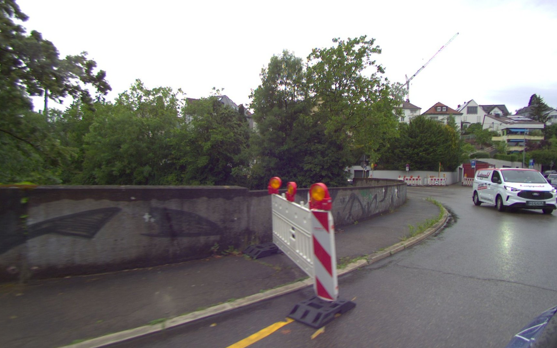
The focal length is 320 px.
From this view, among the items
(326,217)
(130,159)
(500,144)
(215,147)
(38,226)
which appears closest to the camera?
(38,226)

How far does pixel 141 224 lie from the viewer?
15.6 feet

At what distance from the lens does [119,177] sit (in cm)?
4426

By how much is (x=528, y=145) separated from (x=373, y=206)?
91146mm

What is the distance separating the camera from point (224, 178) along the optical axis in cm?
4054

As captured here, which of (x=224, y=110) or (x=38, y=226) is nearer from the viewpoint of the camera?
(x=38, y=226)

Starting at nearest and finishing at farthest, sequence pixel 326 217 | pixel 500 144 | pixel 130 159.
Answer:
pixel 326 217 < pixel 130 159 < pixel 500 144

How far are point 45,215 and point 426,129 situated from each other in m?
46.8

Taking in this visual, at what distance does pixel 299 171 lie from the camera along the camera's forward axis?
31461 mm

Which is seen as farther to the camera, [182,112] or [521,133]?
[521,133]

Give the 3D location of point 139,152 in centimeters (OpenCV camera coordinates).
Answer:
(-1836, -276, 4188)

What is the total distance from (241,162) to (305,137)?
1080 cm

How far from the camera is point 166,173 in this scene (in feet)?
137

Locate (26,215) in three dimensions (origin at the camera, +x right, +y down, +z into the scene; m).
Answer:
(-3.29, 0.52, 4.08)

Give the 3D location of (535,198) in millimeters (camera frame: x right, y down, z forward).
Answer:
(10671, 970, 13715)

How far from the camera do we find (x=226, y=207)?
5589 mm

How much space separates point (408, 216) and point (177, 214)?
8310 mm

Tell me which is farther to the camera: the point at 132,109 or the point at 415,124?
the point at 132,109

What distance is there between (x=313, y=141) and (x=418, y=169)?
71.4 feet

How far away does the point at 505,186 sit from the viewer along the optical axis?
48.1ft

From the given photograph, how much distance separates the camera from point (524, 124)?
269 feet

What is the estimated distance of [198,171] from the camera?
1583 inches

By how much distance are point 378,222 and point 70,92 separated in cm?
974
